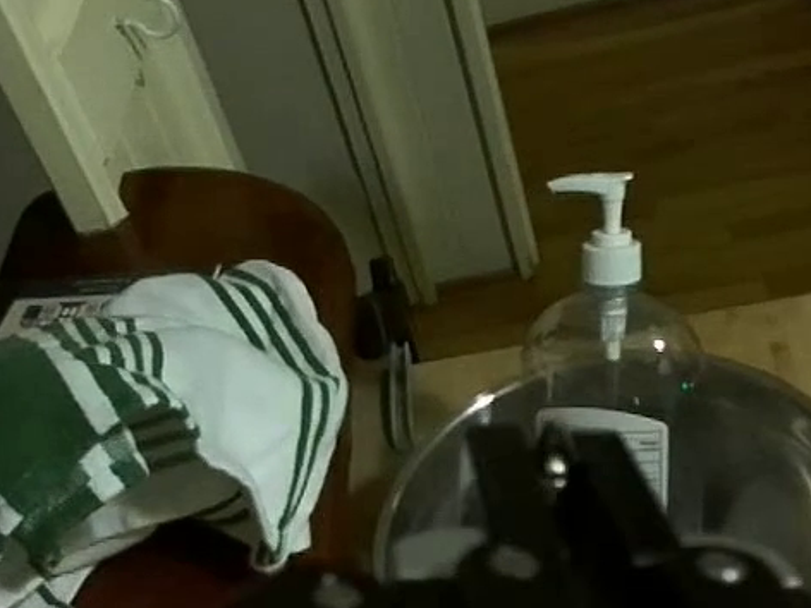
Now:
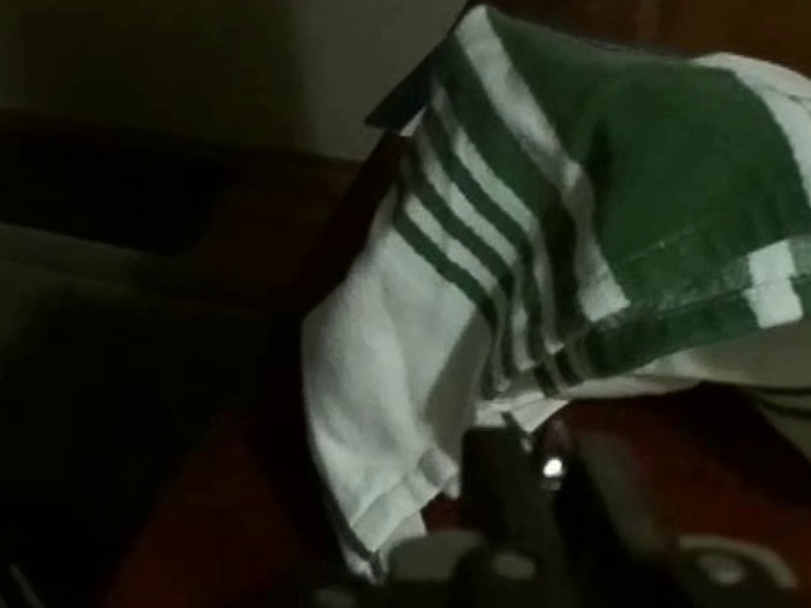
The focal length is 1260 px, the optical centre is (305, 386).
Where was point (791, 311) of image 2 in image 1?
[116, 486]
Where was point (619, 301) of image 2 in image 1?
[16, 517]
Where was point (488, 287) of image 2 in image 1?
out of view
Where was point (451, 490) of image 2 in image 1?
out of view
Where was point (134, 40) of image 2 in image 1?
out of view
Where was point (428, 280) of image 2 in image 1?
out of view
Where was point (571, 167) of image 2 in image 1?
out of view
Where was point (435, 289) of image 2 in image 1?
out of view
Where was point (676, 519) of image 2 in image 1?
out of view
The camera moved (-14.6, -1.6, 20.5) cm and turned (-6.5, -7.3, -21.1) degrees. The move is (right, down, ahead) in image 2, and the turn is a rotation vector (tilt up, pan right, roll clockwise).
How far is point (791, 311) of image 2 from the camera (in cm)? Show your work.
Same point in image 1: (116, 486)
Lens distortion: small
With the camera's turn undone = (116, 486) rotated by (6.5, 7.3, 21.1) degrees = (277, 301)
Parallax in x = 277 - 791 = -514 px
Pixels from centre = 277 - 305 = -28 px
Depth = (focal length * move right - pixels from centre * move ahead) / parallax = (1260 * (-14.6) - (-28) * 20.5) / (-514) = (-18396 - (-574)) / (-514) = -17822 / (-514) = 34.7 cm
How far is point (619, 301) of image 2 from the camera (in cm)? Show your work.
Same point in image 1: (16, 517)
Lens distortion: small
With the camera's turn undone = (16, 517) rotated by (6.5, 7.3, 21.1) degrees = (177, 294)
Parallax in x = 177 - 619 = -442 px
Pixels from centre = 177 - 305 = -128 px
Depth = (focal length * move right - pixels from centre * move ahead) / parallax = (1260 * (-14.6) - (-128) * 20.5) / (-442) = (-18396 - (-2624)) / (-442) = -15772 / (-442) = 35.7 cm
